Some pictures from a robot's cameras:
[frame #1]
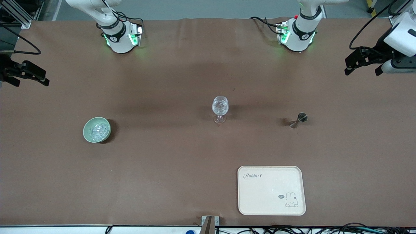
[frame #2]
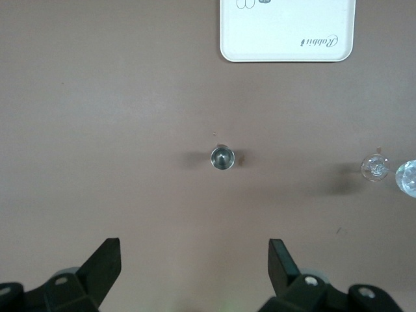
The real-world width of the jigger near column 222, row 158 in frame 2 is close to 5 cm.
